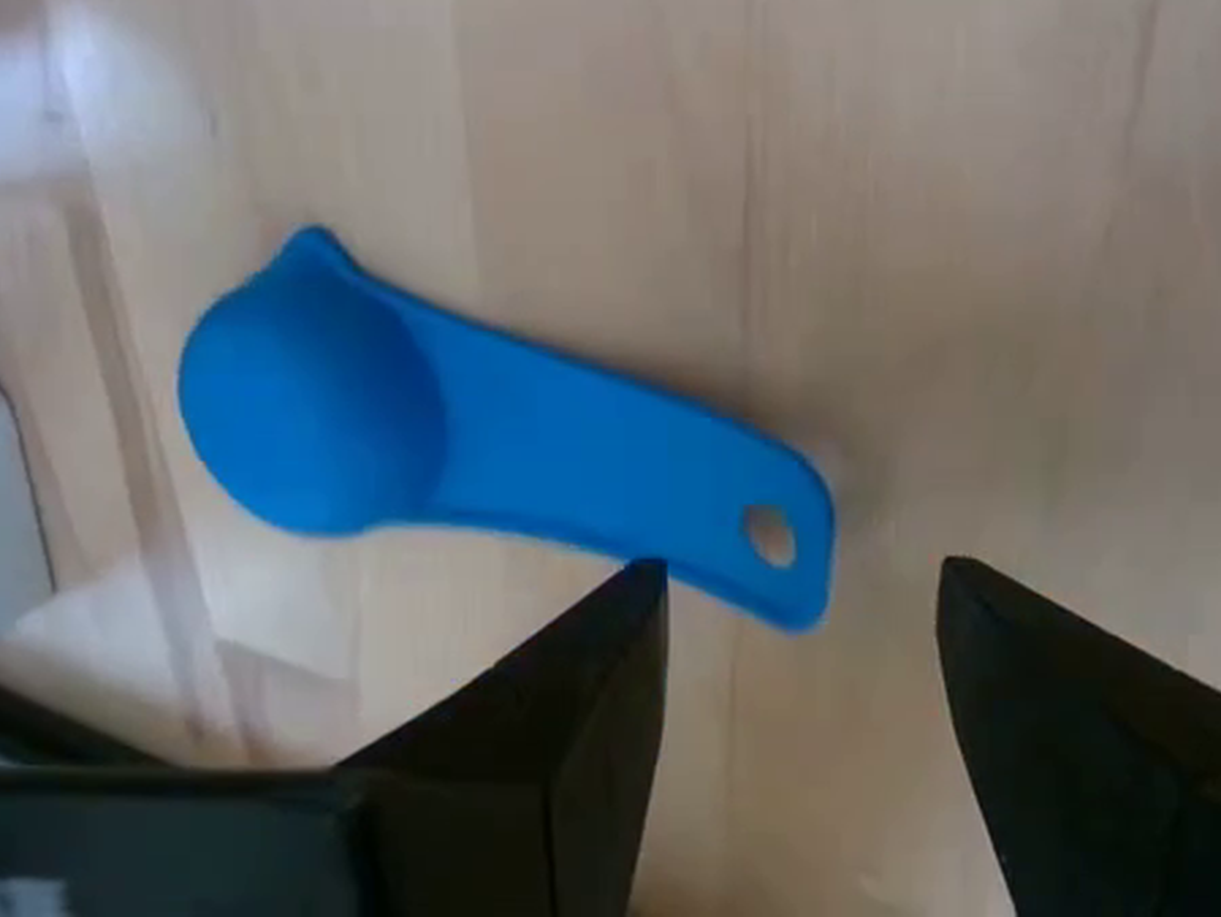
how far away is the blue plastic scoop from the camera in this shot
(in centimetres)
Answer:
Close to 14.3 cm.
